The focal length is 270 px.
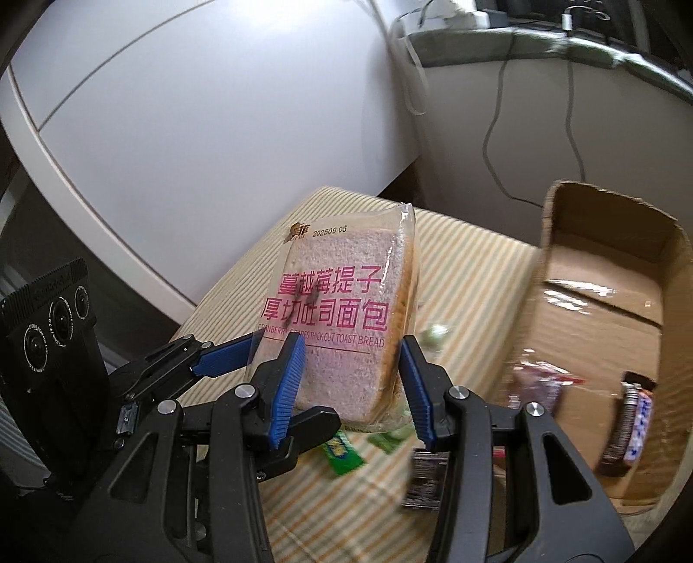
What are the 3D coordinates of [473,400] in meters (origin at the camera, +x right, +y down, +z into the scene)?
(0.039, 0.040, 0.069)

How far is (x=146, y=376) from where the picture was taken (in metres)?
0.121

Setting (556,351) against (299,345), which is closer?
(299,345)

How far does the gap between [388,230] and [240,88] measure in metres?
0.358

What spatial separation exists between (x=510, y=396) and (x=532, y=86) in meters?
0.476

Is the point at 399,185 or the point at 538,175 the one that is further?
the point at 399,185

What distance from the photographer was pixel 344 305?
4.63 inches

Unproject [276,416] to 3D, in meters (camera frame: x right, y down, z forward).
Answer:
(-0.021, 0.043, 0.070)

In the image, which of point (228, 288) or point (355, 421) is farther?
point (228, 288)

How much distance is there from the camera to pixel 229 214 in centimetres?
38.2

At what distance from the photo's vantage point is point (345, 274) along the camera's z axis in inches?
4.91

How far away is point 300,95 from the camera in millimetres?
370

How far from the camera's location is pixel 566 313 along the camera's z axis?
0.562 feet

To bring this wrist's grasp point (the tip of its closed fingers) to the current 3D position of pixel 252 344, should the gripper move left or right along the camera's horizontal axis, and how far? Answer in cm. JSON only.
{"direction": "left", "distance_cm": 5.3}

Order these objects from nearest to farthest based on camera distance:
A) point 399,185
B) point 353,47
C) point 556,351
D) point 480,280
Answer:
point 556,351, point 480,280, point 353,47, point 399,185

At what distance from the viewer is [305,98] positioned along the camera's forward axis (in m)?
0.379

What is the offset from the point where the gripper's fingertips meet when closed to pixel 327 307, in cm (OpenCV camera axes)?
(-1.1, -2.1, -0.8)

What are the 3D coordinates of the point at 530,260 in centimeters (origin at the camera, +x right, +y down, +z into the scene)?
(18.0, -1.3, 22.0)

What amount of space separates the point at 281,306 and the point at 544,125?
1.674 ft

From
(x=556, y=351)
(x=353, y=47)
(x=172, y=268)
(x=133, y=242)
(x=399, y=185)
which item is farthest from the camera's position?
(x=399, y=185)

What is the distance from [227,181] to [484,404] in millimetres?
410

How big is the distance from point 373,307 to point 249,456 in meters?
0.076

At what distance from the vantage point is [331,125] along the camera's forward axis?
0.437 m

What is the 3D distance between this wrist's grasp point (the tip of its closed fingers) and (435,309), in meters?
0.130

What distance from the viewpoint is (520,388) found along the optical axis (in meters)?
0.119

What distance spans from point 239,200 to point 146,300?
0.219 m

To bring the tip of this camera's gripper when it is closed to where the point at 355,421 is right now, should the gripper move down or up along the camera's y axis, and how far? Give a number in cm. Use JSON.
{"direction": "down", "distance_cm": 2.1}
